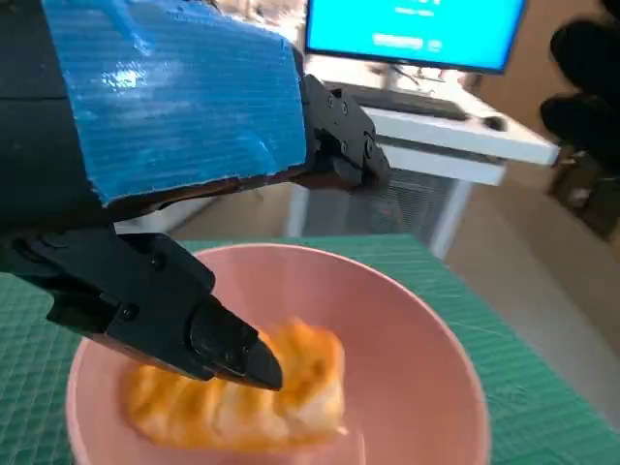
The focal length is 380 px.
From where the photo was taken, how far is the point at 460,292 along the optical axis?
41.6 cm

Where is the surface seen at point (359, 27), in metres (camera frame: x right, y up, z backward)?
(0.140, 0.567, -1.032)

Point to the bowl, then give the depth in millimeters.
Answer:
[427, 329], 232 millimeters

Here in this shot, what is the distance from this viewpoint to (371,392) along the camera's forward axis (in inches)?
9.89

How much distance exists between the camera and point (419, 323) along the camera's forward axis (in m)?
0.238

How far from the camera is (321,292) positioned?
0.284 meters

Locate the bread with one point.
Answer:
(299, 387)

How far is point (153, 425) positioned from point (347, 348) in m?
0.141

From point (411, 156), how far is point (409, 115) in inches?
4.34

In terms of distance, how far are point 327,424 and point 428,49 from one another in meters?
1.105

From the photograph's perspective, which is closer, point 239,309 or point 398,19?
point 239,309

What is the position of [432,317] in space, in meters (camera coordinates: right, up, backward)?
(0.075, -0.050, -0.231)

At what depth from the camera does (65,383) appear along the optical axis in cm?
25.0

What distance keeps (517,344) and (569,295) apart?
68.89 inches

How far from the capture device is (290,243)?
1.469 ft

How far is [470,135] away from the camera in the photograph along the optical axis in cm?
98.5

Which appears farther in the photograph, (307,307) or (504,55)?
(504,55)

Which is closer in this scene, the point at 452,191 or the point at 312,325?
the point at 312,325

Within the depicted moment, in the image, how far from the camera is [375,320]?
0.264 meters
